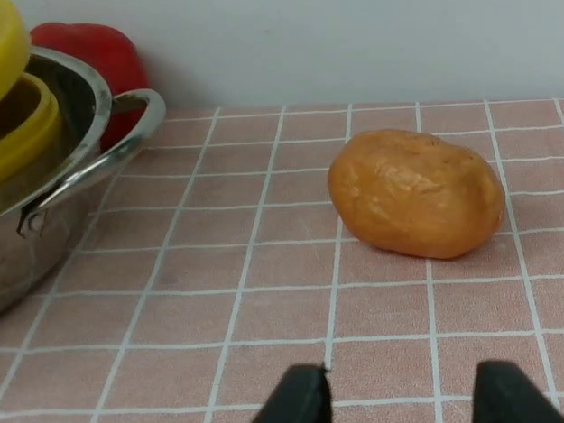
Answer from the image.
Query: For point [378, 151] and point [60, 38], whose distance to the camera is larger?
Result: Point [60, 38].
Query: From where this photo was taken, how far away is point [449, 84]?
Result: 52.2 centimetres.
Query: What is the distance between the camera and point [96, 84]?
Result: 39.8 centimetres.
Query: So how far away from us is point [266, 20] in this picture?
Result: 51.4 centimetres.
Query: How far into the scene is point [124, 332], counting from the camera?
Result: 36.5 centimetres.
